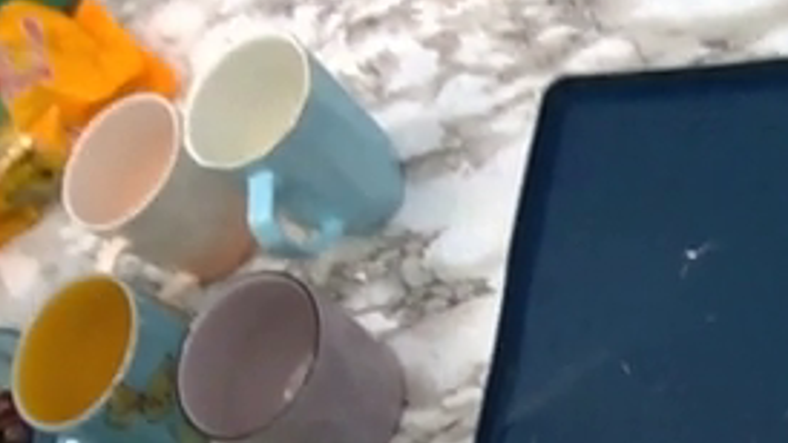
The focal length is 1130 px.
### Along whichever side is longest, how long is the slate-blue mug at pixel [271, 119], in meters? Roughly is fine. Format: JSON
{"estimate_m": 0.12}

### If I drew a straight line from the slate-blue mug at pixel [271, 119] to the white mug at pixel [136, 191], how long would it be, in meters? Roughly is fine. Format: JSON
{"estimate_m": 0.12}

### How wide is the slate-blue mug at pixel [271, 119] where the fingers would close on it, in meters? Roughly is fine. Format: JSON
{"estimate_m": 0.07}

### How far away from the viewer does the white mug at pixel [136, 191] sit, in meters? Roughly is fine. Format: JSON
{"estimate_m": 0.68}

